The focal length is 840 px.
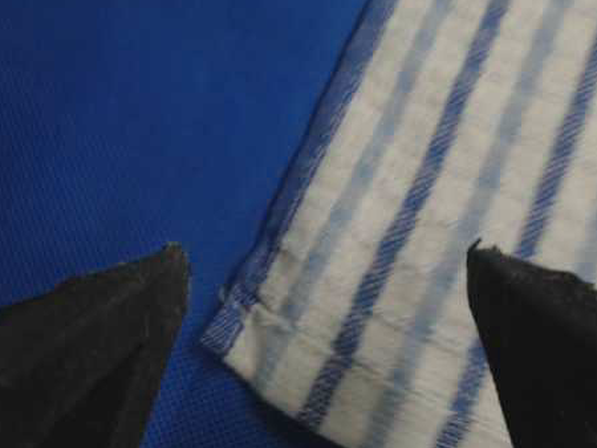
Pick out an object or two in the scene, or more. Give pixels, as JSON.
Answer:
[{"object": "towel", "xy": [344, 334]}]

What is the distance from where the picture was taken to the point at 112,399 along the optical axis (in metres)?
0.137

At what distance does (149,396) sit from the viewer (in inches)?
5.78

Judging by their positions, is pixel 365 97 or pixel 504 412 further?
pixel 365 97

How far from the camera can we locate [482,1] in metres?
0.199

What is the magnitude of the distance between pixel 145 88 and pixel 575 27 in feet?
0.329

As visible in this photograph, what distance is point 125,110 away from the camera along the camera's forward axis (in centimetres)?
19.5

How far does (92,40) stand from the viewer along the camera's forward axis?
0.201 meters

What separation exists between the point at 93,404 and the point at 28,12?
11.1 centimetres

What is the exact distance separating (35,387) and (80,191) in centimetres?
9.5

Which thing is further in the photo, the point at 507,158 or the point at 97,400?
the point at 507,158

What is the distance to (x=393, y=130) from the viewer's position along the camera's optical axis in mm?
193

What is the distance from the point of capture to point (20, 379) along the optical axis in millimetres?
98

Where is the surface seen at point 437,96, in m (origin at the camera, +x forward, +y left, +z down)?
(0.194, -0.032, -0.030)

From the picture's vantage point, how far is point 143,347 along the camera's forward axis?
0.144 m

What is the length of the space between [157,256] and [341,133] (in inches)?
2.39

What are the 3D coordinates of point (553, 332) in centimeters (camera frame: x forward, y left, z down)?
(11.5, -3.5, 1.5)
